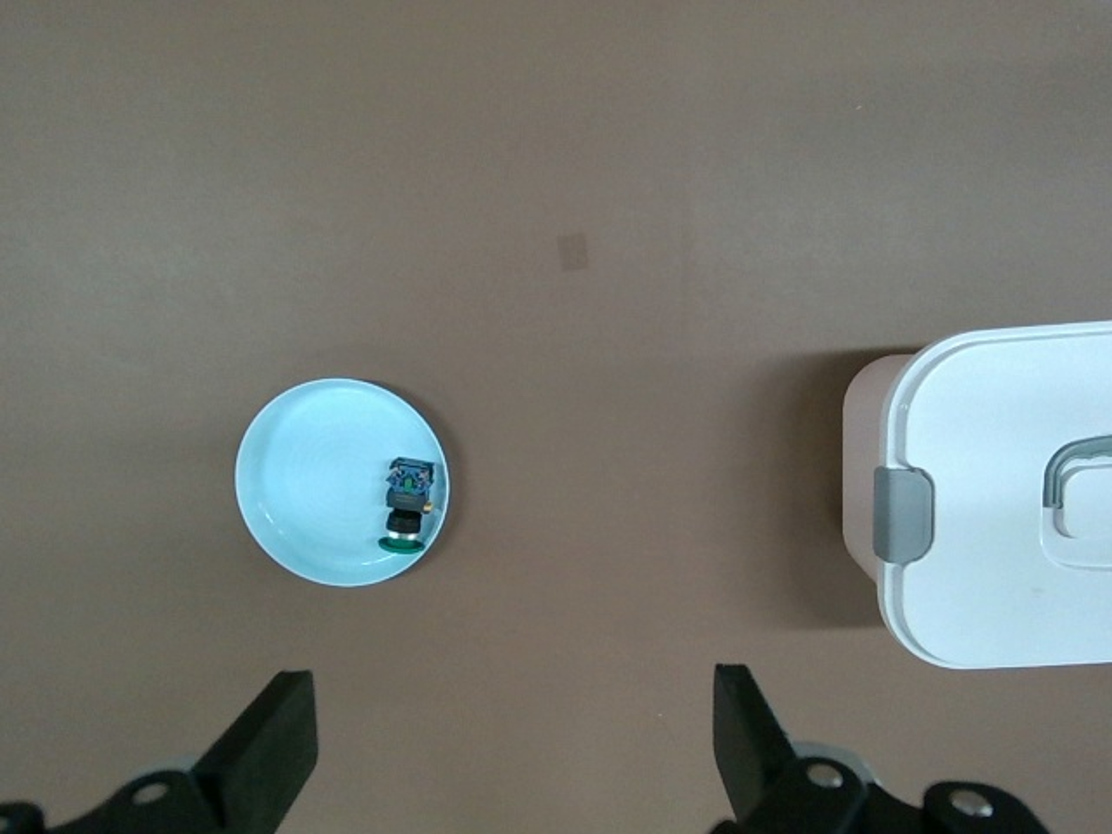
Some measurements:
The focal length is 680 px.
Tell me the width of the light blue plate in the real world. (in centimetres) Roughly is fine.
The light blue plate has a width of 19 centimeters.
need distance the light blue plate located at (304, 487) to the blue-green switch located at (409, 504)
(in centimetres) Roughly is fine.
From the light blue plate to the blue-green switch it is 10 centimeters.
